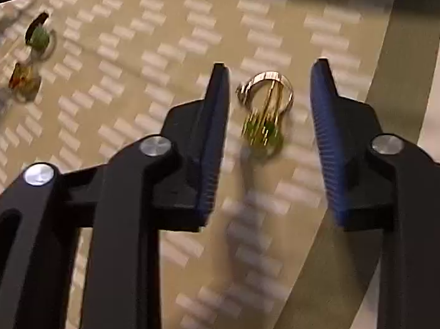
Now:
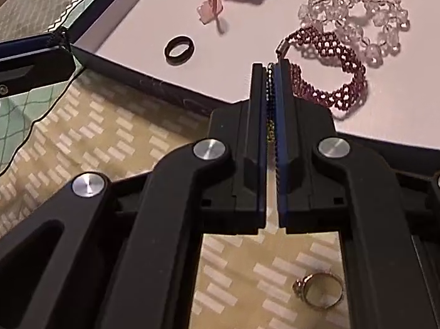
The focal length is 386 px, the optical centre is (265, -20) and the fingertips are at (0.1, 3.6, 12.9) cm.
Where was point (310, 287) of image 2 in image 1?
[255, 95]
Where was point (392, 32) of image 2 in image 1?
out of view
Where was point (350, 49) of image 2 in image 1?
out of view
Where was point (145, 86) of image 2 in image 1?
out of view
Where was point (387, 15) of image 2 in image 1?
out of view
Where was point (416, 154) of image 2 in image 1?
out of view
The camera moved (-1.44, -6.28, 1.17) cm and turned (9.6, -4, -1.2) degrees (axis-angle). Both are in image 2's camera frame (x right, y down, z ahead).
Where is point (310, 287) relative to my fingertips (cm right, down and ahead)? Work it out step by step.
In image 1: (255, 95)
Lens distortion: too large to triangulate
Depth ≈ 12.5 cm
Right of the camera ≈ 1.9 cm
Down from the camera ≈ 13.1 cm
From the fingertips = (right, down, depth) - fingertips = (1.9, 13.1, 12.5) - (0.1, 3.6, 12.9) = (1.8, 9.5, -0.4) cm
If I closed now, would that point be between the fingertips? no
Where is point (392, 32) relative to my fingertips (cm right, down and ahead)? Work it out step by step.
In image 1: out of view, so can't triangulate
Depth ≈ 21.7 cm
Right of the camera ≈ 7.4 cm
Down from the camera ≈ 3.1 cm
From the fingertips = (right, down, depth) - fingertips = (7.4, 3.1, 21.7) - (0.1, 3.6, 12.9) = (7.3, -0.5, 8.8) cm
If I closed now, would that point be between the fingertips? no
